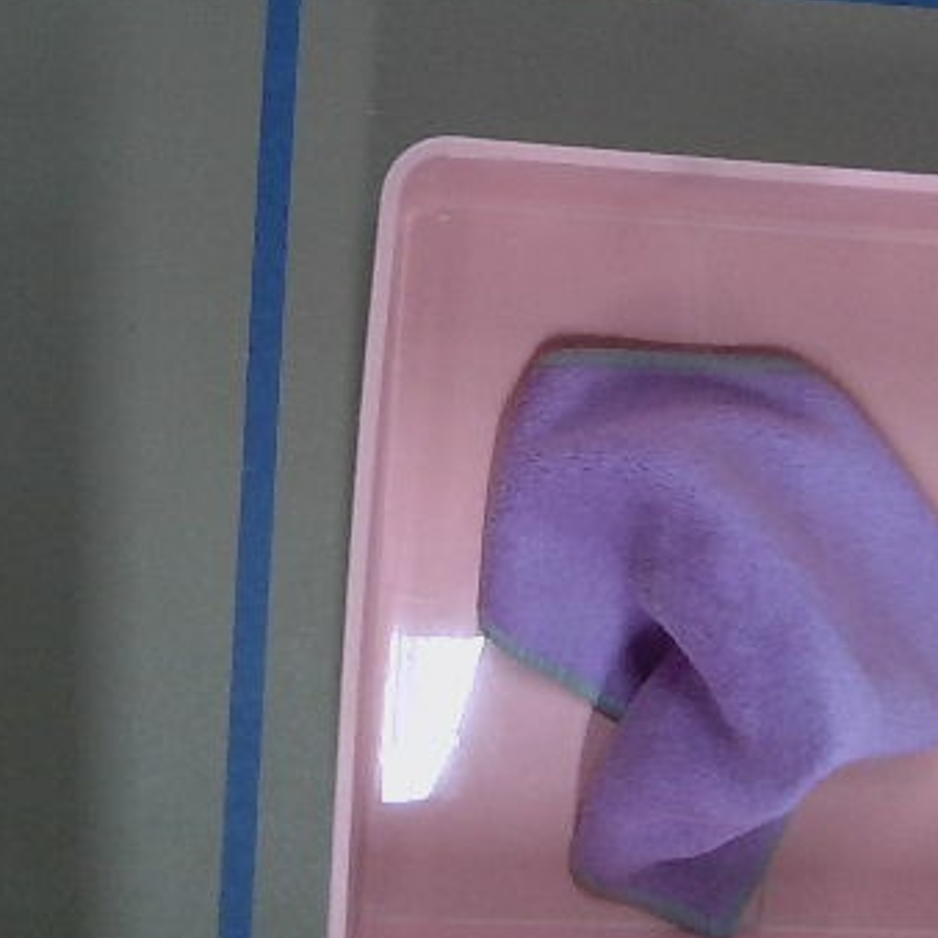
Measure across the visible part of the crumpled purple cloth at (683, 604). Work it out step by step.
Actual size ~ 13.3 cm
Endpoints: (509, 407), (833, 773)
Apparent size = sqrt((833 - 509)**2 + (773 - 407)**2) = 489 px
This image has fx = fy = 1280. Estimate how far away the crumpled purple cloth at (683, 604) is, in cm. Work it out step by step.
Distance from the camera = focal length * actual size / apparent size = 1280 * 13.3 / 489 = 34.8 cm
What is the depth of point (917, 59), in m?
0.400
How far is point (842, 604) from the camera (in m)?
0.344
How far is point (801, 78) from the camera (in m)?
0.398
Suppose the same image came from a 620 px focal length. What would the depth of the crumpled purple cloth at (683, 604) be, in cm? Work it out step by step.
Distance from the camera = focal length * actual size / apparent size = 620 * 13.3 / 489 = 16.9 cm
